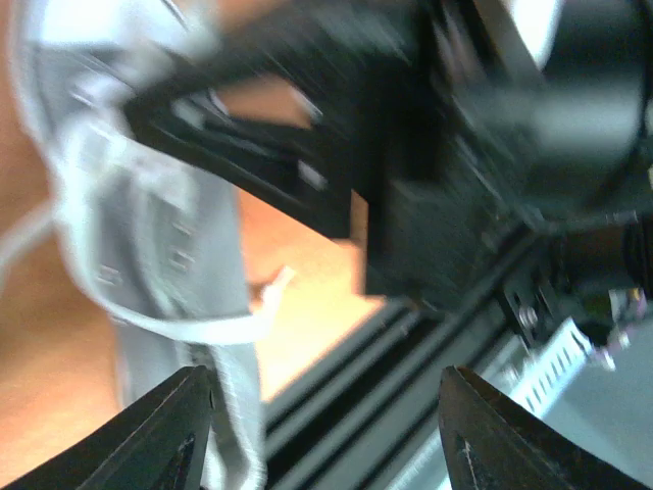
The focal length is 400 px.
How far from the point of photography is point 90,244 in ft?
0.541

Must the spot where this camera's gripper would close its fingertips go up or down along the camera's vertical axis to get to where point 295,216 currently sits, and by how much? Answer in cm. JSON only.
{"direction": "up", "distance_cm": 4.3}

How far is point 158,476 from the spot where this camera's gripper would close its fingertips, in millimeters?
39

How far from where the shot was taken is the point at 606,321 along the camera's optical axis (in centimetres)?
36.8

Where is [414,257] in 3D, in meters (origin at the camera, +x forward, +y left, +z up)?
(0.090, -0.021, -0.002)

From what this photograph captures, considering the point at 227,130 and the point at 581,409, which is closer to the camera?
the point at 227,130

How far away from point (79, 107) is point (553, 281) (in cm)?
37.3

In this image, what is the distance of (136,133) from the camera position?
12.1 cm

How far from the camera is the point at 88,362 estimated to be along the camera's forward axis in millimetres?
193

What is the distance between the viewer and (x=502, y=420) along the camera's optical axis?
0.067 meters

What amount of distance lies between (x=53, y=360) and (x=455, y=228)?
195mm

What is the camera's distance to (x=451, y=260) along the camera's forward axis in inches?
3.41

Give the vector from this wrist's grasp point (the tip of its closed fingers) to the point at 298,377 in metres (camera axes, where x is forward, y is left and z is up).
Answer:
(0.147, 0.015, -0.045)

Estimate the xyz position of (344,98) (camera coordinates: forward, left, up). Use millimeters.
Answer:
(84, -5, 31)

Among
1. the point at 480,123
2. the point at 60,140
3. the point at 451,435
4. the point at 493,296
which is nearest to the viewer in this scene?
the point at 480,123

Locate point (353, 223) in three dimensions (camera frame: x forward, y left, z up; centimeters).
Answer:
(11.0, -0.8, 0.7)

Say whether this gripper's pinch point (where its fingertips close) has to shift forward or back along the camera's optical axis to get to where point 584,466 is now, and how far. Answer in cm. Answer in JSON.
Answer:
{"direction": "back", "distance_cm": 4.1}

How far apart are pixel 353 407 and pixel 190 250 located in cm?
15.4

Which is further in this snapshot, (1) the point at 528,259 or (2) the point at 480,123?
(1) the point at 528,259

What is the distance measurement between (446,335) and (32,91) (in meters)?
0.289

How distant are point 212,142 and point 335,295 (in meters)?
0.160

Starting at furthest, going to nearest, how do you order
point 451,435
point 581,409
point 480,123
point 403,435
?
point 581,409 > point 403,435 > point 451,435 > point 480,123

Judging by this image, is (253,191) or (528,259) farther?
(528,259)

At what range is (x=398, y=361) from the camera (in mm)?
279

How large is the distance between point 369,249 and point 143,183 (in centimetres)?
11.0

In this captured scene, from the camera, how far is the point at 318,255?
0.261 metres

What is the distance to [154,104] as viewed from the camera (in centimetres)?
11.2
